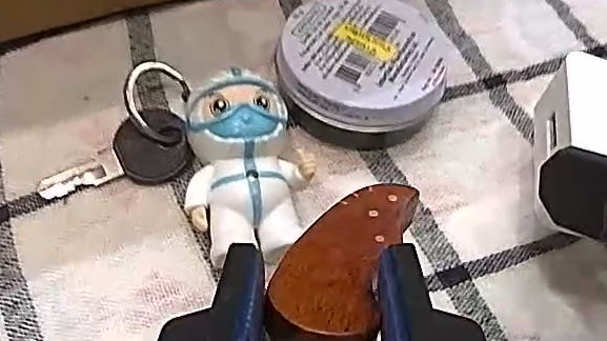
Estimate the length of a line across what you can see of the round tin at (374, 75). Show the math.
True size ≈ 4.9 cm
Opposite edges: (277, 40), (441, 99)
Apparent size = sqrt((441 - 277)^2 + (99 - 40)^2) = 174 px
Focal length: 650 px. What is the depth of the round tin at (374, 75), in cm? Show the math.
Depth = focal length * true size / apparent size = 650 * 4.9 / 174 = 18.3 cm
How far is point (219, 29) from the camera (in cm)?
20.8
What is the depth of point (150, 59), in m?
0.196
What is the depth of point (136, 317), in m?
0.143
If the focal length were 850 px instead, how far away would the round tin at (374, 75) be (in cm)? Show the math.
Depth = focal length * true size / apparent size = 850 * 4.9 / 174 = 23.9 cm
